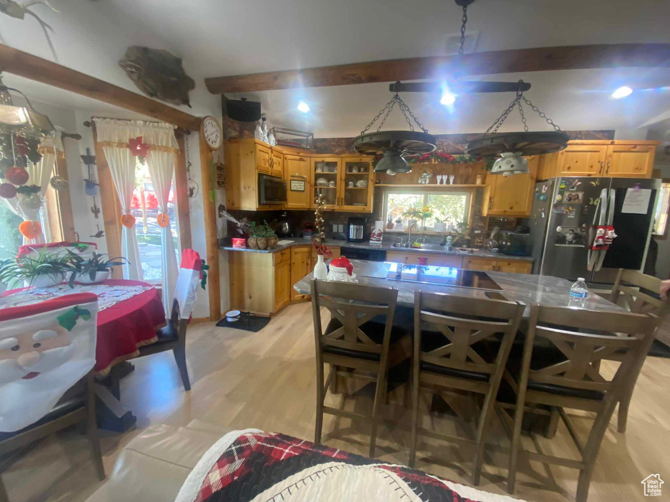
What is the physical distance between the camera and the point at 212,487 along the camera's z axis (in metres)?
0.69

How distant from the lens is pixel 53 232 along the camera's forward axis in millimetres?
2549

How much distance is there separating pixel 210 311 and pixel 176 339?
1271 mm

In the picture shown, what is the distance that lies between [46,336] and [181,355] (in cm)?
103

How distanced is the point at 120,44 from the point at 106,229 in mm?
1802

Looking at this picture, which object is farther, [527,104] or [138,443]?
[527,104]

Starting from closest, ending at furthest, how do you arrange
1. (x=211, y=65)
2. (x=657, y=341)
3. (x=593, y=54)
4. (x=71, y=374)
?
(x=71, y=374), (x=593, y=54), (x=211, y=65), (x=657, y=341)

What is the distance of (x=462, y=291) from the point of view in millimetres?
1865

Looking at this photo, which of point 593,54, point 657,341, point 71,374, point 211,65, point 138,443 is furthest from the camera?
point 657,341

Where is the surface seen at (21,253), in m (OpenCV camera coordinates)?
(-2.35, 0.02, 1.96)

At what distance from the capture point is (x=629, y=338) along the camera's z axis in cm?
115

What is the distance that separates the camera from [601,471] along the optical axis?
1554 mm

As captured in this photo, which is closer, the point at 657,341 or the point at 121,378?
the point at 121,378

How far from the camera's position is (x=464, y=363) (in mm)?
1334

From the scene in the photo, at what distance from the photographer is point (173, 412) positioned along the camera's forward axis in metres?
1.87

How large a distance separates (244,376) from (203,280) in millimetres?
910

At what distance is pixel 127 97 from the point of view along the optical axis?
208 centimetres

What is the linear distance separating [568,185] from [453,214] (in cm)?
143

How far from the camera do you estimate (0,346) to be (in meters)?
1.02

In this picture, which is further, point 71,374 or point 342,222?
point 342,222

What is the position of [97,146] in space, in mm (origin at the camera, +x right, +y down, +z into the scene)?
(-2437, -1072, 2686)

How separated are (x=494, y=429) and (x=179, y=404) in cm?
227

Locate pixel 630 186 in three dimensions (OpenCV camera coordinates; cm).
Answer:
(331, -72, 293)
